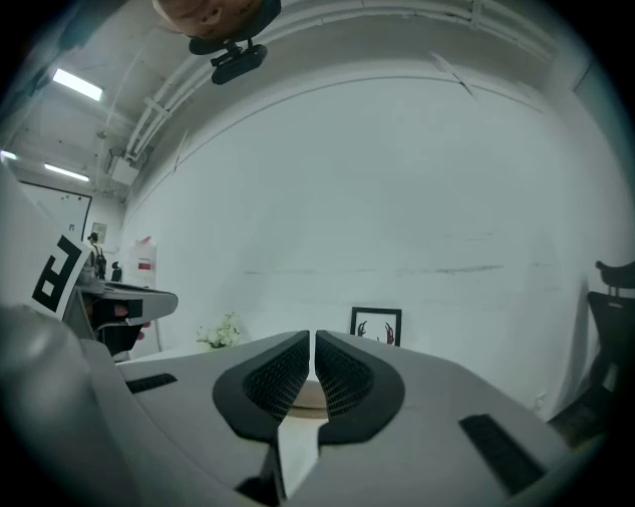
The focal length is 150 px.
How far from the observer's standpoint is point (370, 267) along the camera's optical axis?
473 mm

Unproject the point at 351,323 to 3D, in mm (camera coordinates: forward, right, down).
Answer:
(447, 108, 218)

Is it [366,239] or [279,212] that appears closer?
[366,239]

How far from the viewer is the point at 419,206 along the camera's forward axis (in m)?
0.444

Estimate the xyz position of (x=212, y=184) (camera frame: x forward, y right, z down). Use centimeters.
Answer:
(80.5, -66.7, -44.1)

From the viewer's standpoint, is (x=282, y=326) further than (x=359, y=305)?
Yes

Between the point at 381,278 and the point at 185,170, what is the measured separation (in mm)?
1716

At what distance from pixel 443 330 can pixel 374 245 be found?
0.358 meters

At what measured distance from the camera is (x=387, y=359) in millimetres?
62

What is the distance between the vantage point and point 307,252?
54.4 cm

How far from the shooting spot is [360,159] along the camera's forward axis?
1.728 ft

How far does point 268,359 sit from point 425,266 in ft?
1.666

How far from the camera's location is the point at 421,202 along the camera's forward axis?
1.454ft

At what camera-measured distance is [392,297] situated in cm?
43.9

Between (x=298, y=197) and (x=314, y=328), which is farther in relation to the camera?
(x=298, y=197)

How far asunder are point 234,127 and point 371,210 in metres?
1.169

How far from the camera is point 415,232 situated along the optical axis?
440 mm

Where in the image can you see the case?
(307, 398)
